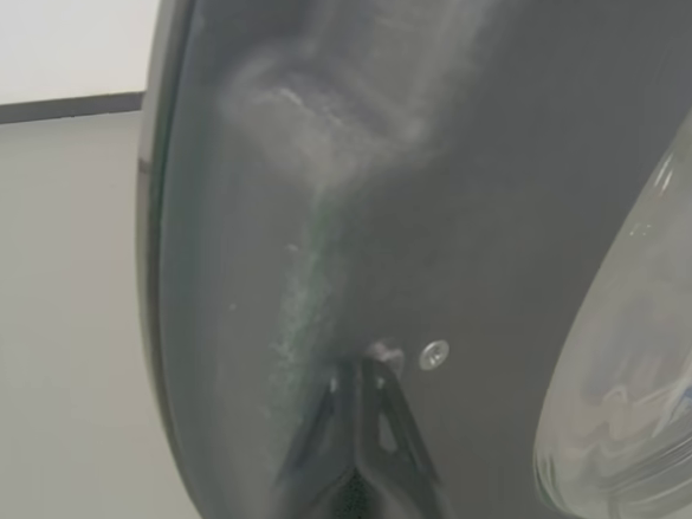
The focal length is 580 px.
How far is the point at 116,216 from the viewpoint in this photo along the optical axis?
1096mm

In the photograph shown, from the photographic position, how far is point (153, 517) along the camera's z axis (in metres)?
0.632

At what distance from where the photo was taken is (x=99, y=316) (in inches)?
35.50

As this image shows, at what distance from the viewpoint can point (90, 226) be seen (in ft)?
3.585

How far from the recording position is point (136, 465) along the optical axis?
686 mm

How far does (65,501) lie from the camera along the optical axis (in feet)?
2.179

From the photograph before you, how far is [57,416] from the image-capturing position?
2.478ft
